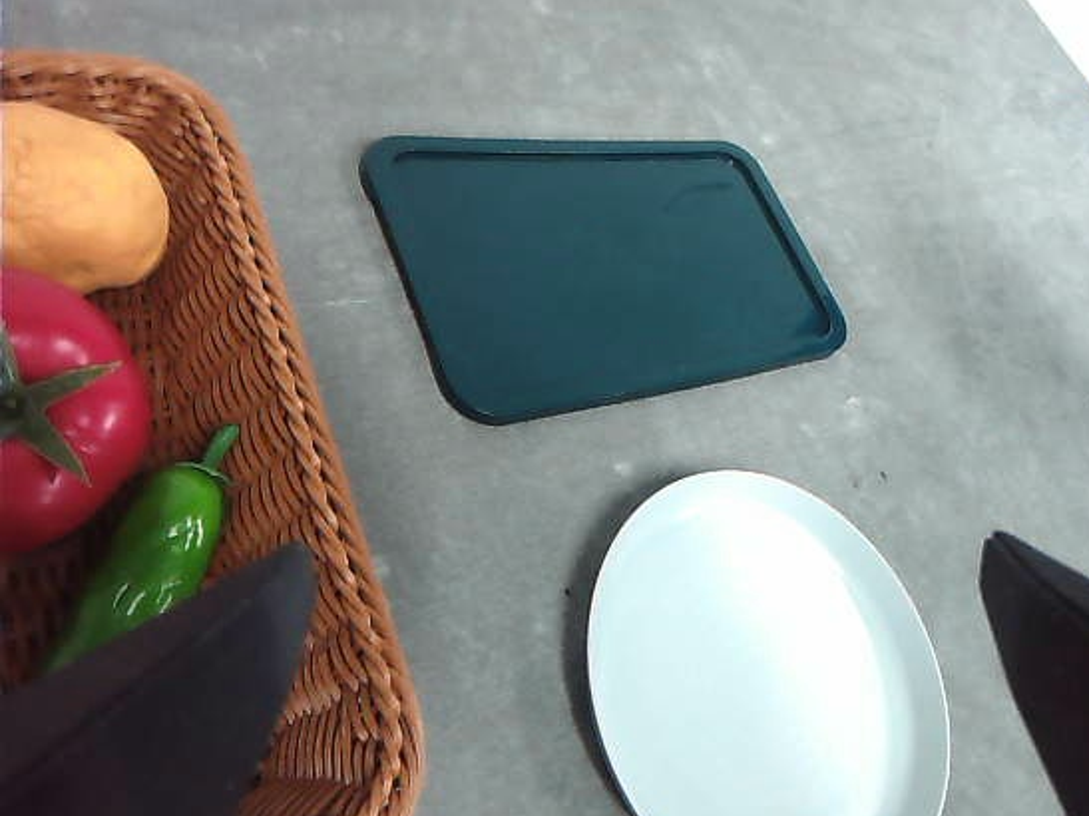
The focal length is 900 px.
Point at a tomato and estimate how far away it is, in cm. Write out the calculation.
Location: (94, 405)
Endpoints: (75, 293), (75, 528)
Size in pixels = 528 − 293 = 235 px
Physical size ≈ 7.0 cm
Distance from the camera = focal length × physical size ÷ size in pixels = 900 × 7.0 ÷ 235 = 26.8 cm
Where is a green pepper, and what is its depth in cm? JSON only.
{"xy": [152, 568], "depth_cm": 27.7}
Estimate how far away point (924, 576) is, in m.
0.494
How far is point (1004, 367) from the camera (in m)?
0.639
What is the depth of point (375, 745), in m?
0.265
